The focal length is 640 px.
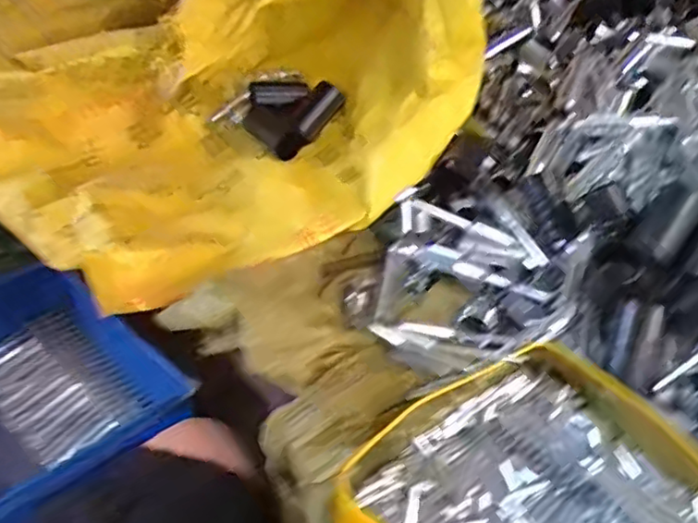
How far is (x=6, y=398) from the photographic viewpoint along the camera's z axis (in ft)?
2.921

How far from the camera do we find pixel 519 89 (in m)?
0.629

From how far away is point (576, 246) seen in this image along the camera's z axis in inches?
19.80

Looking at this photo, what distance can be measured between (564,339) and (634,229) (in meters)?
0.097

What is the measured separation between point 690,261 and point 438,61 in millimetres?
256

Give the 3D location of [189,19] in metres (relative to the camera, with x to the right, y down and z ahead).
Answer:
(-0.136, -0.206, 0.542)

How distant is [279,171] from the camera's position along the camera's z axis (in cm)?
60.8

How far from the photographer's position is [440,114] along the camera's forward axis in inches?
21.70

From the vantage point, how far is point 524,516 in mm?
399

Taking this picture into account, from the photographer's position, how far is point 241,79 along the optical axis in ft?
2.137

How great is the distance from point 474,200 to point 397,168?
0.262 ft

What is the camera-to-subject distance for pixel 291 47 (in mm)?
684

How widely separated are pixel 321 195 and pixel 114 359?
45.4cm

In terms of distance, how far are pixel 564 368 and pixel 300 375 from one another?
0.188m

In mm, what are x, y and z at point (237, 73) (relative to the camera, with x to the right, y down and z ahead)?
(-111, -188, 635)

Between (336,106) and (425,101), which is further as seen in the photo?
(336,106)

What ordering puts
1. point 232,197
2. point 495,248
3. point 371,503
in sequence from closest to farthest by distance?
point 371,503
point 495,248
point 232,197

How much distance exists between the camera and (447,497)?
40.5 centimetres

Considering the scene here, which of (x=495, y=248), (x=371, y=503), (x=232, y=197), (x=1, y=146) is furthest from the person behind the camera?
(x=1, y=146)

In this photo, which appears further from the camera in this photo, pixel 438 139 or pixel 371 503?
pixel 438 139

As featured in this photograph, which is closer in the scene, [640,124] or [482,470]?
[482,470]

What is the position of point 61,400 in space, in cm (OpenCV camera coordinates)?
(-38.0, 18.4, 87.5)

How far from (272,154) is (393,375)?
262 millimetres
